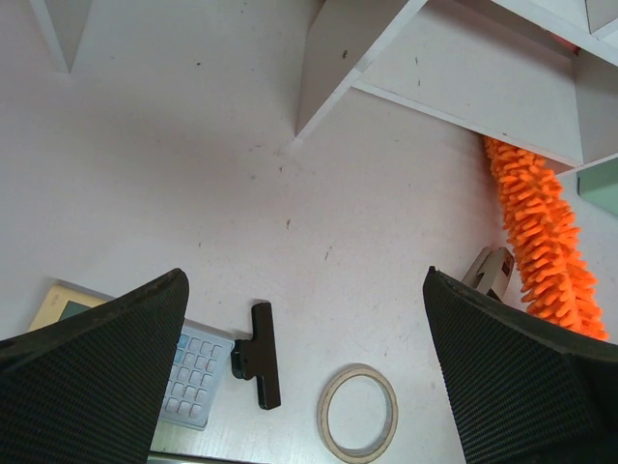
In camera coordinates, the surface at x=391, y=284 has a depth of 45.1 cm.
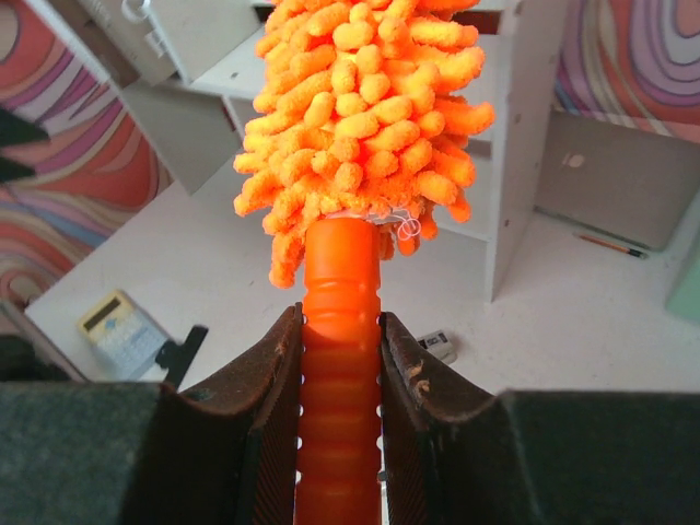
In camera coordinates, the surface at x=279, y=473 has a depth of 8.2 cm.
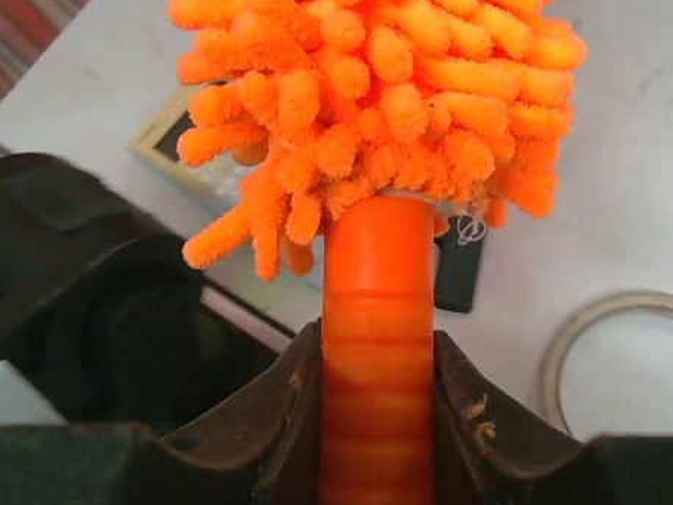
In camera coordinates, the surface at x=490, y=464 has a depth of 6.1 cm.
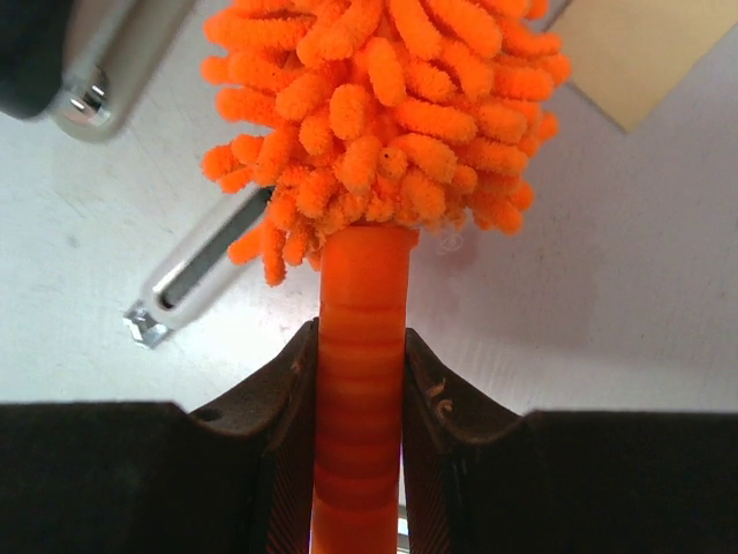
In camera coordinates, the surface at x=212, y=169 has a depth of 11.5 cm.
